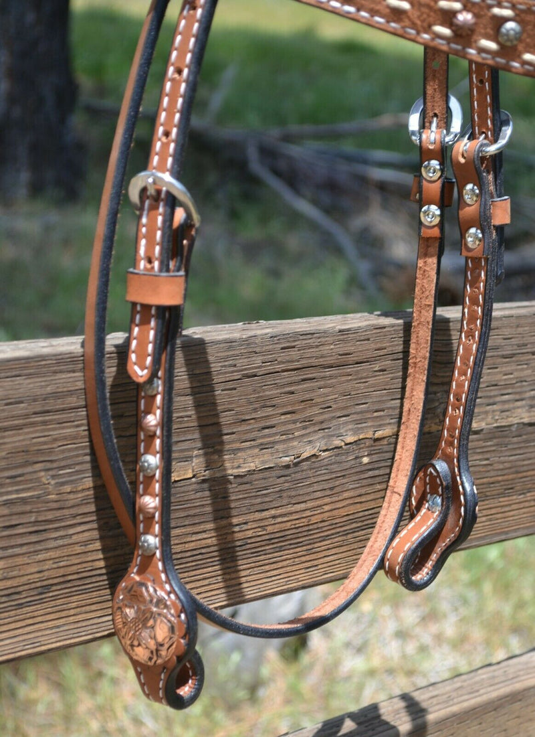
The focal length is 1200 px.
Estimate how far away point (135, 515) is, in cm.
62.8
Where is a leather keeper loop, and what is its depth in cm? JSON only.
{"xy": [155, 288], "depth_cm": 60.1}
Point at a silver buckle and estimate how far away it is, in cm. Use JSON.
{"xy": [164, 184], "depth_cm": 59.2}
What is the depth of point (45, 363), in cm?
62.6
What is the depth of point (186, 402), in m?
0.670
